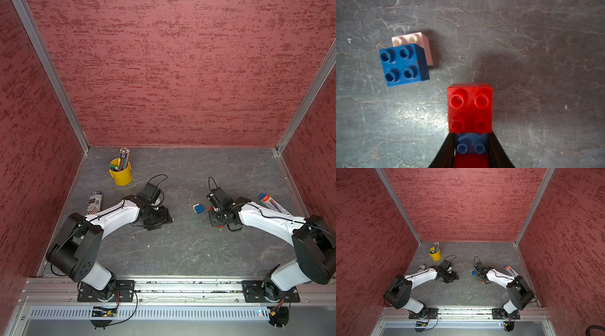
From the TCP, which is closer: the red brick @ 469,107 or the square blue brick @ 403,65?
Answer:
red brick
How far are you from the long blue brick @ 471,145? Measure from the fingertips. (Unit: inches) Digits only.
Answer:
0.5
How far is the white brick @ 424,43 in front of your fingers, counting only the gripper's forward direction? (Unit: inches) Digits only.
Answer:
1.9
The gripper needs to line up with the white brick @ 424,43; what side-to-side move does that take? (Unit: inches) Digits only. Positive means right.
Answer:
-1.9
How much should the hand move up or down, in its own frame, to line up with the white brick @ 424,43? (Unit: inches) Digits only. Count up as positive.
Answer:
+3.0
